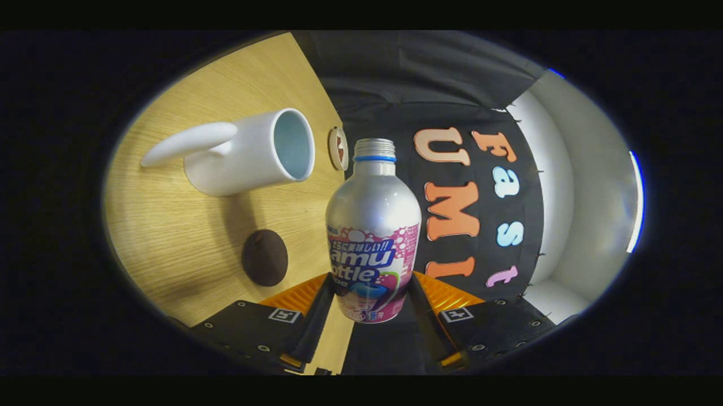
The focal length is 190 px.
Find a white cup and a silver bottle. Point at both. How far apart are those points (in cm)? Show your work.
White cup: at (249, 152), depth ~ 10.2 cm
Silver bottle: at (373, 225), depth ~ 10.1 cm
Gap across the image ~ 10.0 cm
Depth gap = 10.2 - 10.1 = 0.1 cm
Distance = sqrt(gap across the image**2 + depth gap**2) = sqrt(10.0**2 + 0.1**2) = 10.0 cm
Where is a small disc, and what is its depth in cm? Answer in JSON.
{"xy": [339, 148], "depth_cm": 62.2}
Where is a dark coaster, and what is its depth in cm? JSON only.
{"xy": [265, 257], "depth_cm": 22.1}
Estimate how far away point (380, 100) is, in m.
0.74
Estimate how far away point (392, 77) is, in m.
0.59
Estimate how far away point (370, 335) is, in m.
0.85
